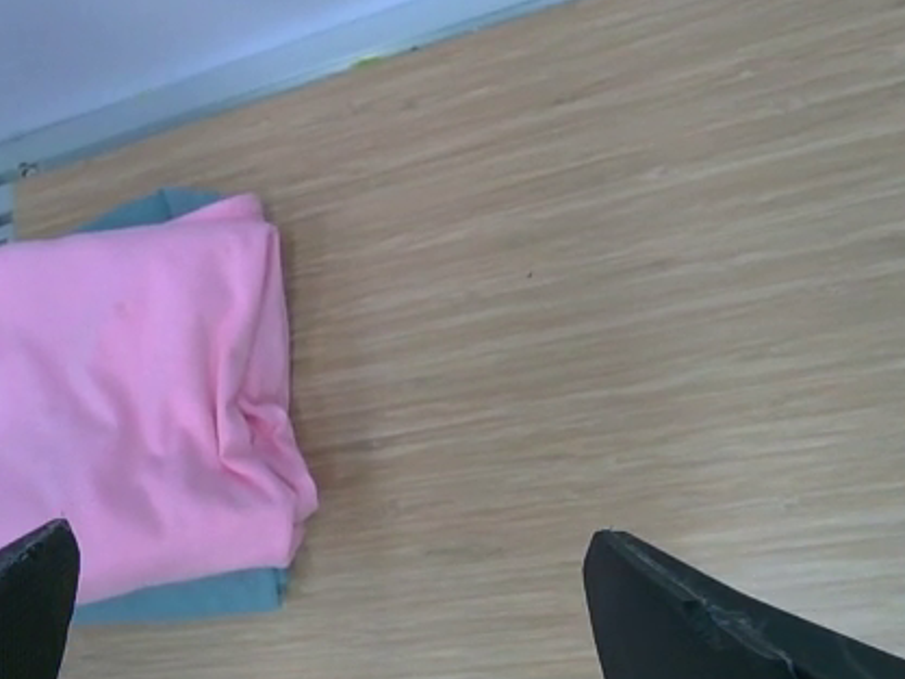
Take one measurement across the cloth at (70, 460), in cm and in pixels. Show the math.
Physical span ≈ 18.2 cm
Edges: (28, 244), (97, 600)
Span in pixels = √((97 − 28)² + (600 − 244)²) = 363 px
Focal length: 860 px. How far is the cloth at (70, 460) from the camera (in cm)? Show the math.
Depth = focal length × physical span ÷ span in pixels = 860 × 18.2 ÷ 363 = 43.1 cm
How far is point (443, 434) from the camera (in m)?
0.434
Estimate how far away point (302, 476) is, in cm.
40.2
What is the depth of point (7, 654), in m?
0.118
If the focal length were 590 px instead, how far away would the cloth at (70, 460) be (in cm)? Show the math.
Depth = focal length × physical span ÷ span in pixels = 590 × 18.2 ÷ 363 = 29.6 cm
